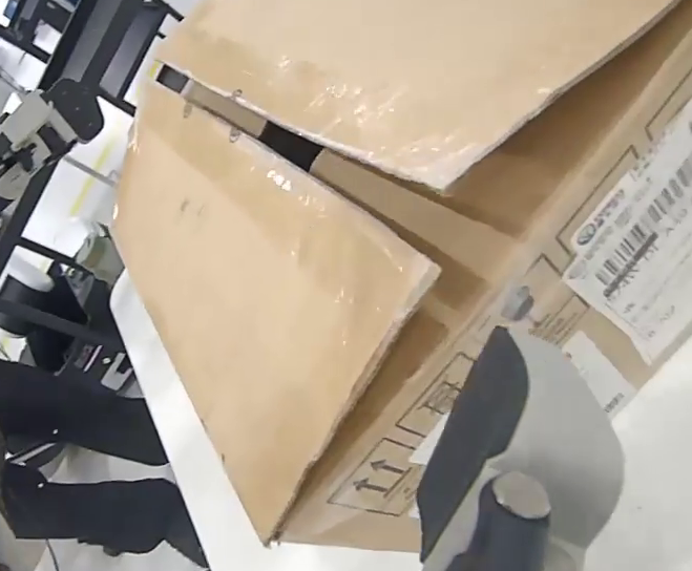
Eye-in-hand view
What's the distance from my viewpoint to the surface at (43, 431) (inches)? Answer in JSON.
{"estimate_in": 36.0}
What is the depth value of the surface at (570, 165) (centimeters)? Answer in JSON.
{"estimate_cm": 16.9}
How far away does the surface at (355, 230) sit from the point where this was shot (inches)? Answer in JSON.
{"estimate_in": 7.1}
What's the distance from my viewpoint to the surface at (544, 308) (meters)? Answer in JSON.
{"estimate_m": 0.193}
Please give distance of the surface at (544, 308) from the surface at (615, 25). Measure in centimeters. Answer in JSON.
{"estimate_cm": 9.0}
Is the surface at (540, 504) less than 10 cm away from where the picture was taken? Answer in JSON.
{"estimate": true}
